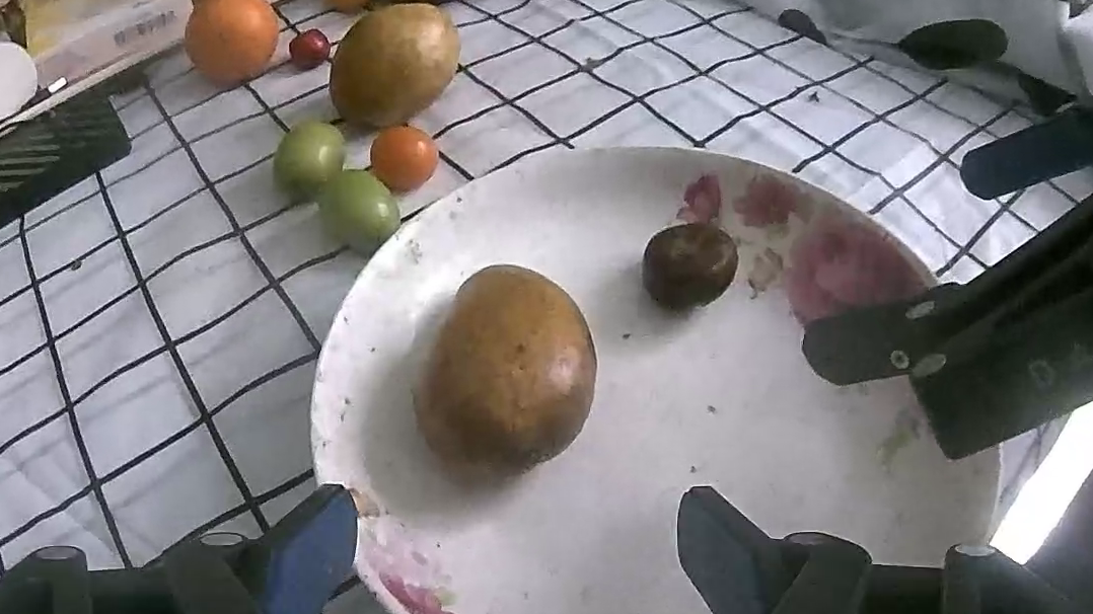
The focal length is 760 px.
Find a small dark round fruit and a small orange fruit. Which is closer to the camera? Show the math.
Small dark round fruit: pixel (691, 263), depth ≈ 24.3 cm
Small orange fruit: pixel (403, 156), depth ≈ 30.1 cm
Comparison: 24.3 < 30.1
Closer: small dark round fruit
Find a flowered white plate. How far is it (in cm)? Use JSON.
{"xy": [635, 499], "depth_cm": 21.3}
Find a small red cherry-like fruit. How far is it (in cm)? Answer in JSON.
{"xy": [309, 47], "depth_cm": 37.6}
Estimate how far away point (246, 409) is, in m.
0.24
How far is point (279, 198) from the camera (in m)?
0.31
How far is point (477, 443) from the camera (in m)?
0.19
